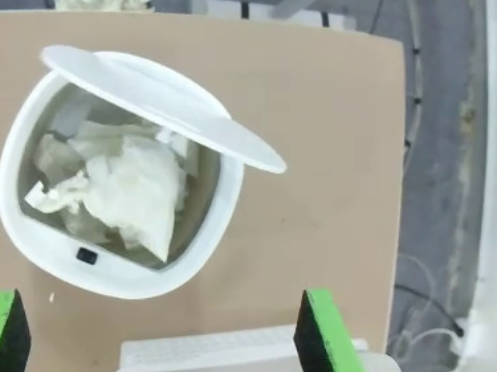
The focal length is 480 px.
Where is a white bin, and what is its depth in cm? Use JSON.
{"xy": [92, 86], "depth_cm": 15.9}
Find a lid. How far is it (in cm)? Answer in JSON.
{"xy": [162, 103], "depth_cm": 17.2}
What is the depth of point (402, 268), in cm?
149.0
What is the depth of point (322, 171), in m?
0.434
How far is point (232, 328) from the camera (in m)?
0.430
